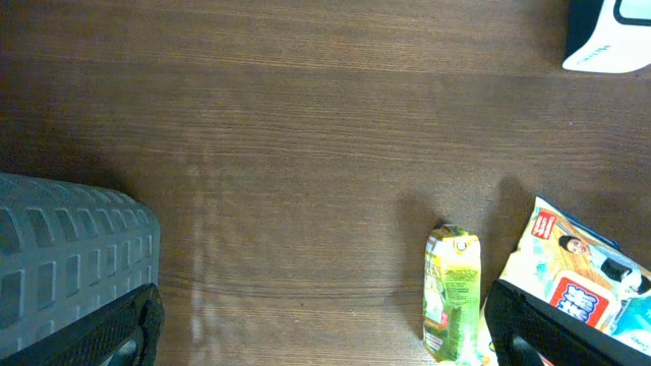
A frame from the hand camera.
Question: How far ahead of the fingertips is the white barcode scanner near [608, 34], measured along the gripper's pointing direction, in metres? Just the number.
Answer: 0.296

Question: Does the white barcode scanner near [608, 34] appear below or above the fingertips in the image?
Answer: above

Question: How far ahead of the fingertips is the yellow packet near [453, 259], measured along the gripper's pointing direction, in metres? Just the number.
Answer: 0.195

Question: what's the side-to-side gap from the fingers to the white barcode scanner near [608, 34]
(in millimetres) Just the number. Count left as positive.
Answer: -287

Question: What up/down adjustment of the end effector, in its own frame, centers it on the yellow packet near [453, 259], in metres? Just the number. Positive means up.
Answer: -0.143

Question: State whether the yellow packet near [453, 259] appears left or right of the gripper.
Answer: right

